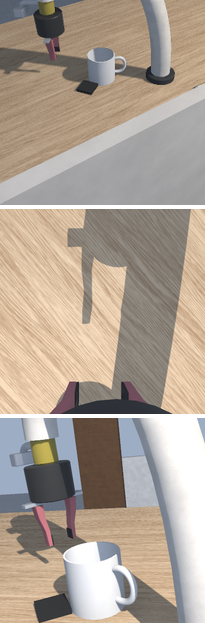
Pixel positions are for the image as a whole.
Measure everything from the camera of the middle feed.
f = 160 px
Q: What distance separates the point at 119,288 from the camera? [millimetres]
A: 203 millimetres
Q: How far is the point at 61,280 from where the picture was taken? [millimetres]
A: 195 millimetres
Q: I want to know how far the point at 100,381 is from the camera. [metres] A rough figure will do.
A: 0.20 metres
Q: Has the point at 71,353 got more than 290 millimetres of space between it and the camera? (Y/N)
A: N
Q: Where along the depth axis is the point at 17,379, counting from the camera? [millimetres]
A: 193 millimetres
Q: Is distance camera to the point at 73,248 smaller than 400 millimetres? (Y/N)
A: Y
